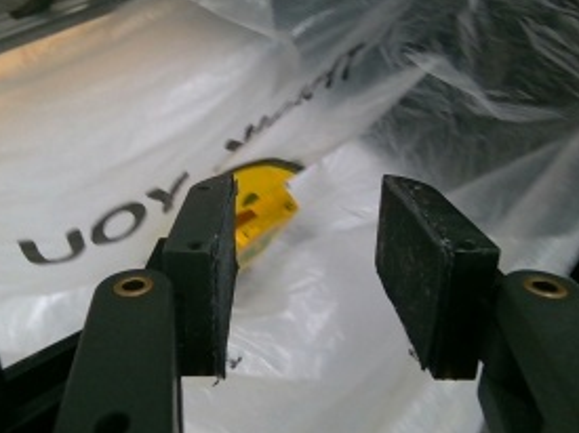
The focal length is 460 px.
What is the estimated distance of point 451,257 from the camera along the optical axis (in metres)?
0.074

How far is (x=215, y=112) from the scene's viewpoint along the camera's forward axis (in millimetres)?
496

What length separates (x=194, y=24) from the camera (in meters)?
0.556

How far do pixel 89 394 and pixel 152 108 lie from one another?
45.0 cm

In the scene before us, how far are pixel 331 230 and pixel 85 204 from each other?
23.8cm

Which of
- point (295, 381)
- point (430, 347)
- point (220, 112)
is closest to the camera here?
point (430, 347)

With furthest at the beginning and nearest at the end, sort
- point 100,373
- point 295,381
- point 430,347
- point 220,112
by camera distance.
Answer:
point 220,112, point 295,381, point 430,347, point 100,373

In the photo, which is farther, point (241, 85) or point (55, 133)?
point (241, 85)

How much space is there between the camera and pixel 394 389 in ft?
1.371

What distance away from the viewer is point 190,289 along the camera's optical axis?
3.03 inches

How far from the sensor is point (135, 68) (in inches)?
19.04

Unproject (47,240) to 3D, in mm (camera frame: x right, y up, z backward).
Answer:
(-194, -19, -355)

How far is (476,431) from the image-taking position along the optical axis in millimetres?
428

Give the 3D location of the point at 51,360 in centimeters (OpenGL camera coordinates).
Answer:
(-3.7, -2.2, -6.8)

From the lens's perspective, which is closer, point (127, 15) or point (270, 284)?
point (270, 284)

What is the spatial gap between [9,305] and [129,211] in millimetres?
120

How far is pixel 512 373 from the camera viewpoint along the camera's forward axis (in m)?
0.069

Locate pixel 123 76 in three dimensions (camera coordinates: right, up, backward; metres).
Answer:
(-0.176, 0.149, -0.471)

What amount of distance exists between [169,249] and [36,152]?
376 mm

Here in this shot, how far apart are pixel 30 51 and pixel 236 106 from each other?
0.221 metres

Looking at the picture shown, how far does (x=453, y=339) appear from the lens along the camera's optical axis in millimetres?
79

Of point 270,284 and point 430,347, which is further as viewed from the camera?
point 270,284

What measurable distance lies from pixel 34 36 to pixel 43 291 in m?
0.291
